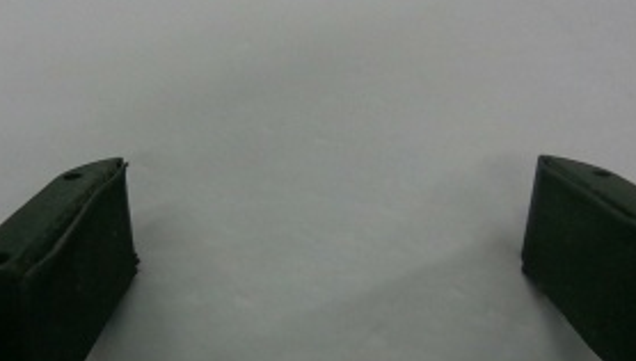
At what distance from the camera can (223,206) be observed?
4.19 inches

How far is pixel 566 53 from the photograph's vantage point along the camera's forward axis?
0.131m

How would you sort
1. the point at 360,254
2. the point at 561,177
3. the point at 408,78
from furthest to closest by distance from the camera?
the point at 408,78 → the point at 360,254 → the point at 561,177

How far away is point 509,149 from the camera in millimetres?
117

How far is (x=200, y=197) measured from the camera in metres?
0.107

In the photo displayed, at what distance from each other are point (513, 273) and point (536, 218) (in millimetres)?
21

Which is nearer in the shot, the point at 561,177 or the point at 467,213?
the point at 561,177

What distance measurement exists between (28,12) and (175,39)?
0.043 meters

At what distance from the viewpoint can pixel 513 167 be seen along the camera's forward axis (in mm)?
114

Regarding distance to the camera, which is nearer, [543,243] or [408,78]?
[543,243]

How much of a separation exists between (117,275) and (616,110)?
0.119 meters

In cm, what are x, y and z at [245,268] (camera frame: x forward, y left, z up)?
(10.1, 1.5, -1.8)

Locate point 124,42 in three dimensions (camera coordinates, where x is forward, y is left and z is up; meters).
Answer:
(0.125, 0.050, 0.036)

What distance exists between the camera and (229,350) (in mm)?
94

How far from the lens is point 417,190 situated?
0.363ft

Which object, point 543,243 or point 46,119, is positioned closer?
point 543,243

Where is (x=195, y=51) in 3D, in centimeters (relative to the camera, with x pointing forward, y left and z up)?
(12.5, 3.2, 3.3)

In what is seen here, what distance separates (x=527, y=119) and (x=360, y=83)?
41mm

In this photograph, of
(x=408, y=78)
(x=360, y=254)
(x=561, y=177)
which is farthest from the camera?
(x=408, y=78)

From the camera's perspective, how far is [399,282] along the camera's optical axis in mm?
102

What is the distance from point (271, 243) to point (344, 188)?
0.066 ft

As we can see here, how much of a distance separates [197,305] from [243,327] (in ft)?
0.033

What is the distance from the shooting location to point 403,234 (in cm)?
10.6
